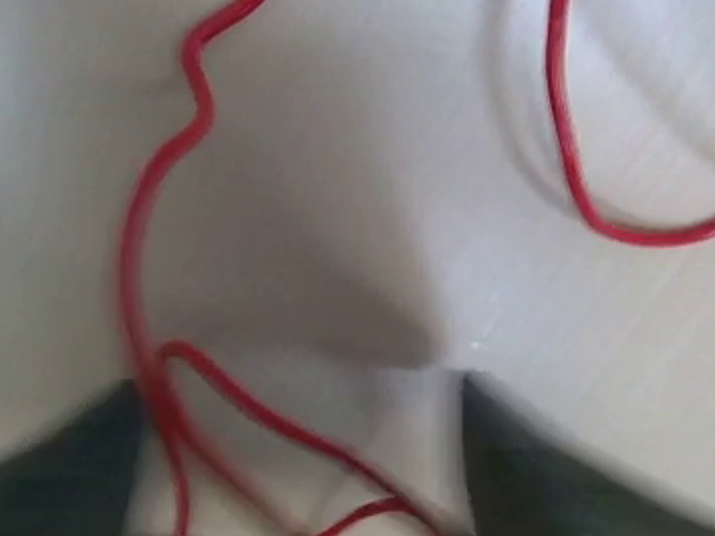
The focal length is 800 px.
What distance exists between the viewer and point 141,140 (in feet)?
0.439

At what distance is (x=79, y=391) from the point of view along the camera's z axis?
0.503 ft

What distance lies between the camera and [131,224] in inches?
5.52

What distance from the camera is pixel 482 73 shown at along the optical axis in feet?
0.460

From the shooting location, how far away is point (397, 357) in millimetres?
164

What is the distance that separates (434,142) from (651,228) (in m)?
0.051

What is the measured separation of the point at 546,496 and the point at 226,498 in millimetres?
101

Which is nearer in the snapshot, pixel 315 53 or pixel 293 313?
pixel 315 53

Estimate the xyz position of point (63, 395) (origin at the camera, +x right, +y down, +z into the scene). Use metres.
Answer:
(-0.058, 0.025, 0.153)

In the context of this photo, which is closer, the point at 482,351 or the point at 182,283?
the point at 182,283

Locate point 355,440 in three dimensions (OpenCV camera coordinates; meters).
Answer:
(-0.001, 0.037, 0.172)

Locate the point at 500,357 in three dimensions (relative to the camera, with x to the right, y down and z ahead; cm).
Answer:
(3.0, 1.9, 16.9)

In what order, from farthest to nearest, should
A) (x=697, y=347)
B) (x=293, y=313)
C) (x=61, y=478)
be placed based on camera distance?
(x=697, y=347) > (x=293, y=313) > (x=61, y=478)

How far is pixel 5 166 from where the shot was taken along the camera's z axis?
13.1 cm

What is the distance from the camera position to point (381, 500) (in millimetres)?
181

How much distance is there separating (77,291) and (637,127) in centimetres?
10.8

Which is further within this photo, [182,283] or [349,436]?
[349,436]

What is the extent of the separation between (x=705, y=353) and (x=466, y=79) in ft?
0.288

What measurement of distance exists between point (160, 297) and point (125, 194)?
0.021m

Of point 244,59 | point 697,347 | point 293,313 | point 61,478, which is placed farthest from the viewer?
point 697,347

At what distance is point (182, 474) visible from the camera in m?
0.167

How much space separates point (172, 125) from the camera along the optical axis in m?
0.134
